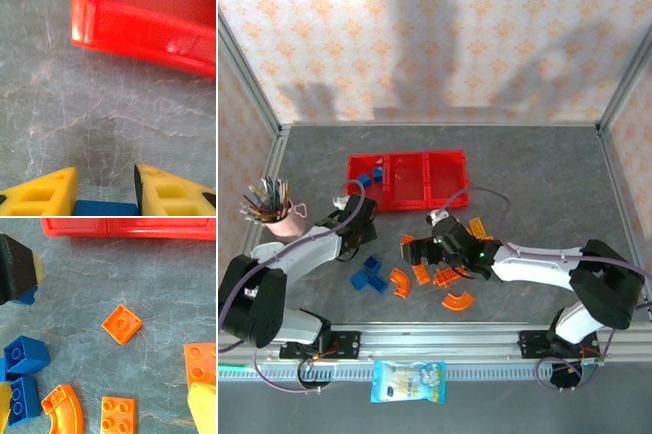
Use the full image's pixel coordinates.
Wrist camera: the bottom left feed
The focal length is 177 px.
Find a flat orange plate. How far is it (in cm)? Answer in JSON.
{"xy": [118, 414], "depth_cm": 16.2}
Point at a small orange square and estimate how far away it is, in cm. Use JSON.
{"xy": [121, 324], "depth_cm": 18.9}
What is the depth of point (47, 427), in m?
0.20
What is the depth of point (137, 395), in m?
0.17
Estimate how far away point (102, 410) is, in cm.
16.9
